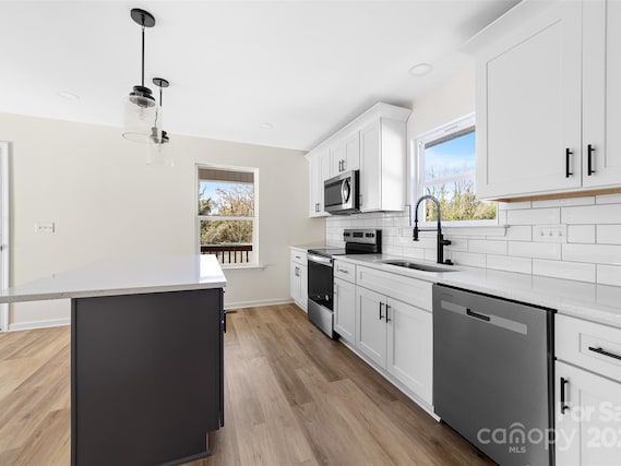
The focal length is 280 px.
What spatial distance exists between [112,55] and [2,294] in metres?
1.88

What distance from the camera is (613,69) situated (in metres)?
1.14

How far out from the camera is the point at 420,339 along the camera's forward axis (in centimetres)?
180

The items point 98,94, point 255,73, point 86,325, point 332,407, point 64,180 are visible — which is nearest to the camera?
point 86,325

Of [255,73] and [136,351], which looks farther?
[255,73]

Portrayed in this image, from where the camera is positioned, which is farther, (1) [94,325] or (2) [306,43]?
(2) [306,43]

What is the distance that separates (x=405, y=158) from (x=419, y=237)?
2.71 ft

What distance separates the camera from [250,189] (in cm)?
447

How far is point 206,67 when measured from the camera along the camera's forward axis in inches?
89.9

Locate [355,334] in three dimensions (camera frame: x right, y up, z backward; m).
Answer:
(0.41, -0.92, -2.54)

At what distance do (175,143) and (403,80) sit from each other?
305cm

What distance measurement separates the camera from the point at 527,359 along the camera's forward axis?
1175 mm

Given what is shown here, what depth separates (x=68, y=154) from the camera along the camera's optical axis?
3524mm

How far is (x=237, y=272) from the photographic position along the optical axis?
4.25 m

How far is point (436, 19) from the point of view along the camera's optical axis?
1.69 meters

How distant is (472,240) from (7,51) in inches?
148

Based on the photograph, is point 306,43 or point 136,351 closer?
point 136,351

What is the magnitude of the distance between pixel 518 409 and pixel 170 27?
2.86 meters

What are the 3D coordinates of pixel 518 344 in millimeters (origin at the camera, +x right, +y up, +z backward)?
(921, -491, -1203)

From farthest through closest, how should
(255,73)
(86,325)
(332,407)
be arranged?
(255,73)
(332,407)
(86,325)

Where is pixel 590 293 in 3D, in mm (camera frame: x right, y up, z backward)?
(1251, -267, -1203)

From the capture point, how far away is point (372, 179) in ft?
9.45

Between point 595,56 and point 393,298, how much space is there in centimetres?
165
